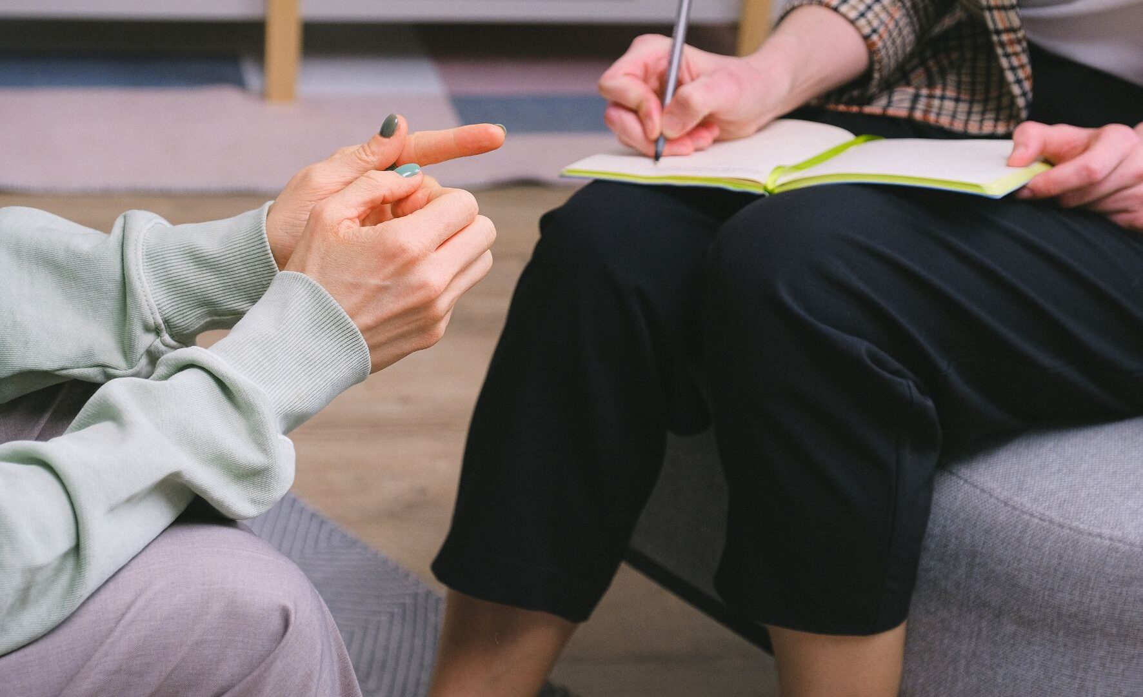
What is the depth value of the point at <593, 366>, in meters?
1.176m.
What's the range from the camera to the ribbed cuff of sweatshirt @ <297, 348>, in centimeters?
93.7cm.
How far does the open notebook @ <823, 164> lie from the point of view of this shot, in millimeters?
1226mm.
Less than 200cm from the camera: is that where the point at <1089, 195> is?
Yes.
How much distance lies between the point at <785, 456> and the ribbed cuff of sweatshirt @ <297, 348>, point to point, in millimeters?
331mm.
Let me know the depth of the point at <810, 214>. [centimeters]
114.7cm.
